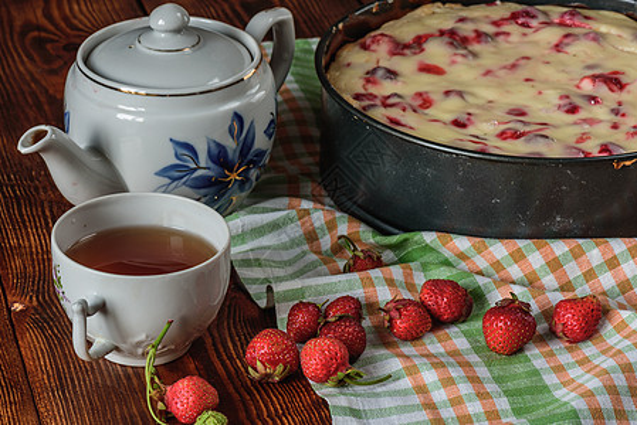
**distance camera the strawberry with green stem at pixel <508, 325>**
87.7 centimetres.

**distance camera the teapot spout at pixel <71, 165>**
93.9 centimetres.

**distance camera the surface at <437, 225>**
97.7 centimetres.

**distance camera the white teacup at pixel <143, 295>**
82.7 centimetres.

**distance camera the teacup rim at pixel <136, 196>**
89.0 centimetres.

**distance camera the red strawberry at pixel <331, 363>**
84.9 centimetres.

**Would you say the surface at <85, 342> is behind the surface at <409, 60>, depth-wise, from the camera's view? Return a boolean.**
False

